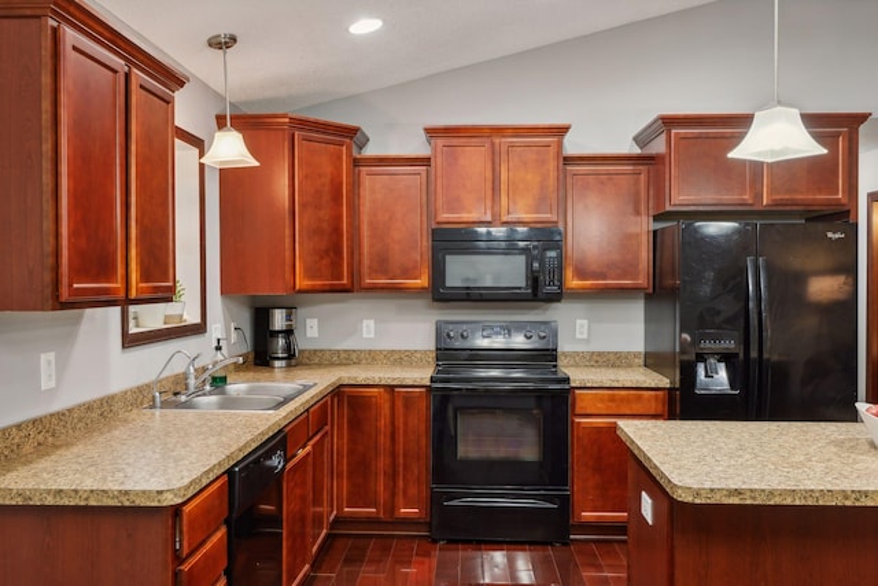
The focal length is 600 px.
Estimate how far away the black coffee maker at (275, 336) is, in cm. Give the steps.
Opposite edges: (275, 306), (275, 366)
Actual size ≈ 35.1 cm
Apparent size = 366 − 306 = 60 px
Distance = focal length × actual size / apparent size = 600 × 35.1 / 60 = 351.0 cm
